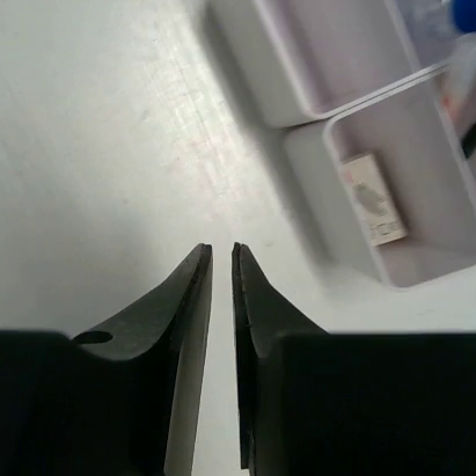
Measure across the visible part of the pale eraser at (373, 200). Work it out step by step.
Real span ≈ 5.4 cm
Edge pixels: (356, 158), (390, 241)
Apparent span = √((390 − 356)² + (241 − 158)²) = 90 px
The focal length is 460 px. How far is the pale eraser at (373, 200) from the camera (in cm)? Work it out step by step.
Distance = focal length × real span ÷ apparent span = 460 × 5.4 ÷ 90 = 27.6 cm
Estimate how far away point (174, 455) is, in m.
0.079
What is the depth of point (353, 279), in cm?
29.9
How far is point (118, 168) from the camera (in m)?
0.261
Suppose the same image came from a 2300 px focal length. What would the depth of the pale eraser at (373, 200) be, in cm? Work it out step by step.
Distance = focal length × real span ÷ apparent span = 2300 × 5.4 ÷ 90 = 138.0 cm
